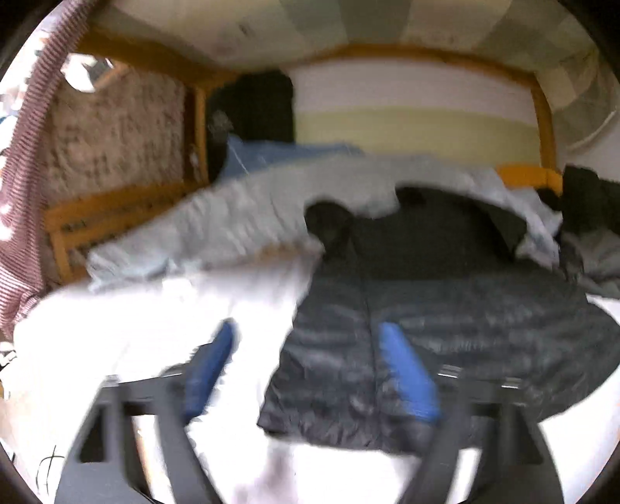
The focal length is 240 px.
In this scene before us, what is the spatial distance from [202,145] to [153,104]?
0.40m

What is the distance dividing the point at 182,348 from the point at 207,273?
276 millimetres

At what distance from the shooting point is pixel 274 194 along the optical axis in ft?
2.30

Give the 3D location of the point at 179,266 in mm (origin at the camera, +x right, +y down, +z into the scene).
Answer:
(-310, 17, 520)

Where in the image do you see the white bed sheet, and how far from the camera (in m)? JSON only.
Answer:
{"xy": [136, 330], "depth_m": 0.285}

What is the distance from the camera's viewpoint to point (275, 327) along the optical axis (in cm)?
31.0

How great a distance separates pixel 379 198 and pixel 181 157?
3.231 ft

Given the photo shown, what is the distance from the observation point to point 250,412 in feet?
0.58

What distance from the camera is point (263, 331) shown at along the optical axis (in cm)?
30.1

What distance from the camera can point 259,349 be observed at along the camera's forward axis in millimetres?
266

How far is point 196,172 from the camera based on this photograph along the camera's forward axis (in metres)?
1.14

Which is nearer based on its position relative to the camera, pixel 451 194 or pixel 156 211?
pixel 451 194

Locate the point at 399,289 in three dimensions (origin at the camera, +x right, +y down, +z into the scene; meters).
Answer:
(0.145, 0.047, 0.358)

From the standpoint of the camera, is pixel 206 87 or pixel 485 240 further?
pixel 206 87

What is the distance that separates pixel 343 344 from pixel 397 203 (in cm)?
55.1

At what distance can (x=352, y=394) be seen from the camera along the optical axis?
0.19m

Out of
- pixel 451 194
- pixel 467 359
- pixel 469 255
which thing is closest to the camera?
pixel 467 359

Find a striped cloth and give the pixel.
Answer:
[23,175]

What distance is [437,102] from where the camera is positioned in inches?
33.36
